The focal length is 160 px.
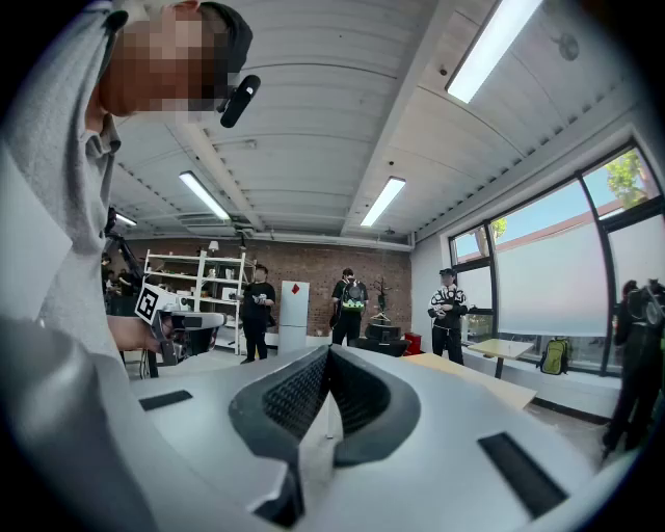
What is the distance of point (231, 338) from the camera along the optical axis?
9.590ft

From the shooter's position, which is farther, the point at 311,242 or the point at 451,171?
the point at 311,242

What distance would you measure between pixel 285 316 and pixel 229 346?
53.27 inches

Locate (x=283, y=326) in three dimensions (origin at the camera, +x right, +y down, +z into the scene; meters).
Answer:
(-0.918, 1.152, 2.848)

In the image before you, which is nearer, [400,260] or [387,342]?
[387,342]

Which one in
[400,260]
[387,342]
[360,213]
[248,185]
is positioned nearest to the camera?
[387,342]

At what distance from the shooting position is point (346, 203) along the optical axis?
2.776 meters

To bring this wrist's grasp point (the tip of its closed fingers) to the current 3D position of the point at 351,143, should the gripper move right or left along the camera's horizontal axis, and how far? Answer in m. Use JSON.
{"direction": "right", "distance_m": 0.253}

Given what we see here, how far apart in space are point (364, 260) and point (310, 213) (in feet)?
5.909

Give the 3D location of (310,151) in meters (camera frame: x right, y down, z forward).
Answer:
(-0.255, -1.444, 1.677)

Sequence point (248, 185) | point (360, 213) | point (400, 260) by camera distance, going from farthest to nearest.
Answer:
point (400, 260), point (360, 213), point (248, 185)

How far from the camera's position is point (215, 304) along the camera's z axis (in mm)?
3183

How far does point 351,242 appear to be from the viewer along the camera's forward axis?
144.50 inches

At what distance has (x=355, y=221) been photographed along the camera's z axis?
348.9cm

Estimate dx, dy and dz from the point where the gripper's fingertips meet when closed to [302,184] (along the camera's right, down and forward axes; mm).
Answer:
(-438, -1379, 2206)

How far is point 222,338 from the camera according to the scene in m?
2.882

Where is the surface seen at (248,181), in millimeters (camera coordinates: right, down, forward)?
(-1323, -1392, 2180)

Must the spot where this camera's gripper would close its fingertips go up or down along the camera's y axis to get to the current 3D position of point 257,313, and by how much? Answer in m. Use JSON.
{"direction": "down", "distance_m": 0.611}

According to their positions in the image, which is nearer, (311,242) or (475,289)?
(475,289)

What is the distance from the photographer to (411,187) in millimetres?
2179

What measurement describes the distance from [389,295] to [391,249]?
4.115 feet

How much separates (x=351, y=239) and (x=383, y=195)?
170.1cm

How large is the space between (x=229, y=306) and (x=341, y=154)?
3.747 m

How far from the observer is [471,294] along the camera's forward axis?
2.376 m

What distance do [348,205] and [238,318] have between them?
306.5 centimetres

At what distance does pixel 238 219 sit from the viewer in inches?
127.12

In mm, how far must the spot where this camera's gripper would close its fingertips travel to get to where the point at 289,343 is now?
3166
